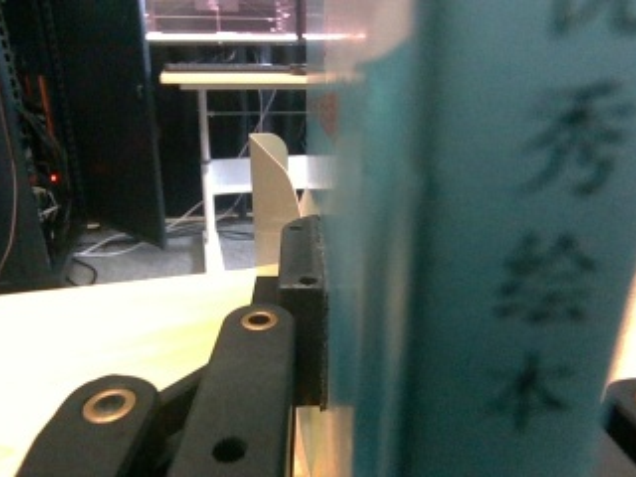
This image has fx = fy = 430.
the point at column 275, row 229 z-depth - 0.240 meters.
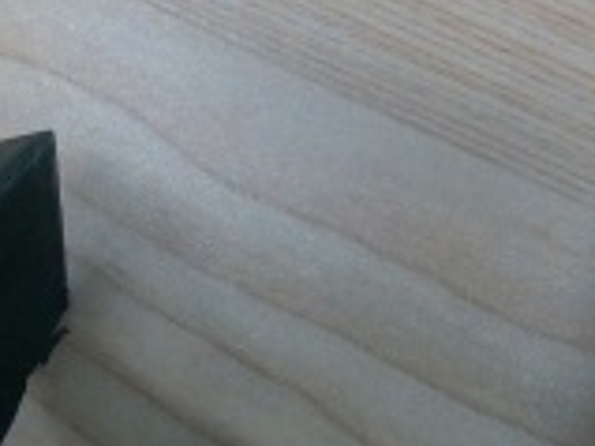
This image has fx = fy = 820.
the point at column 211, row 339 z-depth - 0.102 meters.
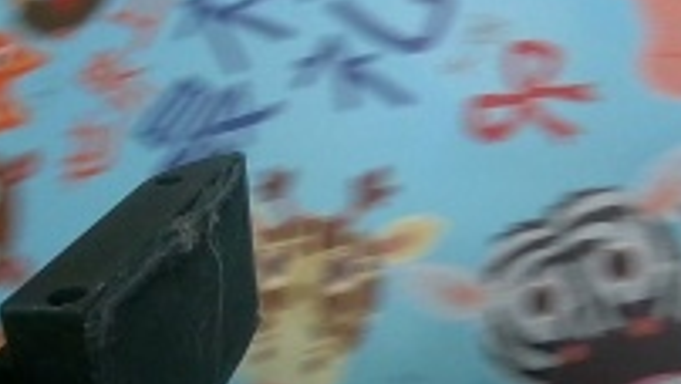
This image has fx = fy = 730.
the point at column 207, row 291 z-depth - 0.084 meters.
